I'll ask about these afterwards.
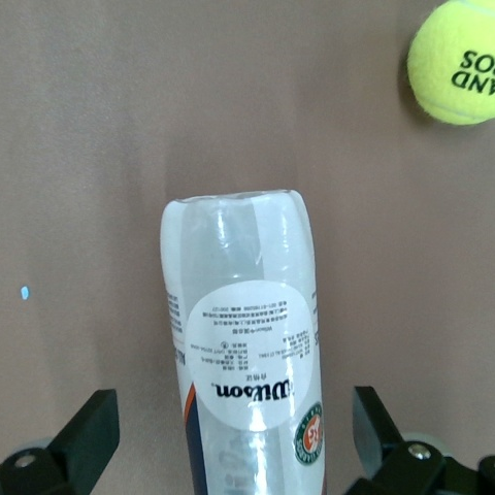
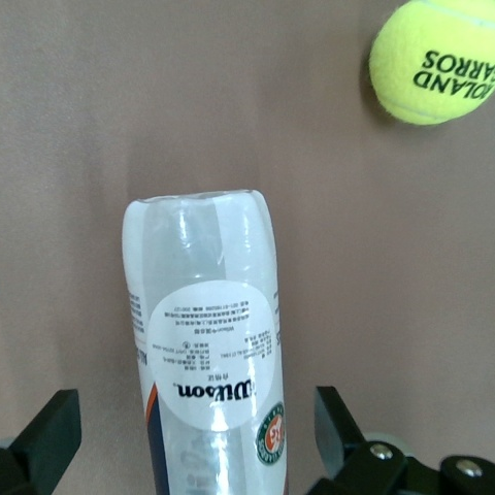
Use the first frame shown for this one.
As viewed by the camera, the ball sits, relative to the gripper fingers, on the right.
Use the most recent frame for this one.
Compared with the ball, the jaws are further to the left in the image.
